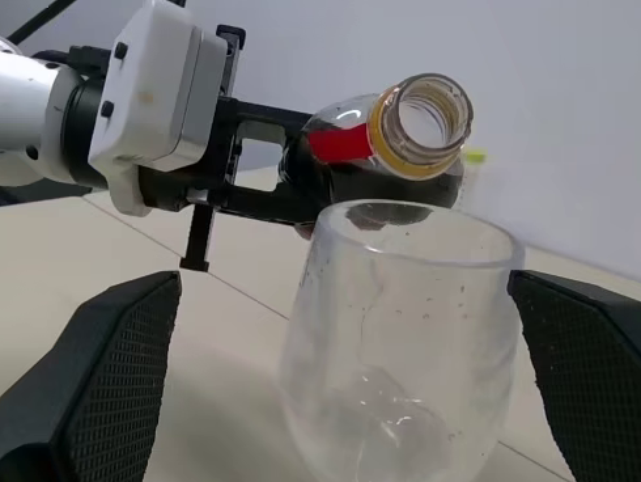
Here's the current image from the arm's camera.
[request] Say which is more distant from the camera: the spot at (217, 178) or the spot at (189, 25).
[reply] The spot at (217, 178)
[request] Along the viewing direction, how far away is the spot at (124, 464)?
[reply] 2.8 in
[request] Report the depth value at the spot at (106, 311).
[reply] 2.9 in
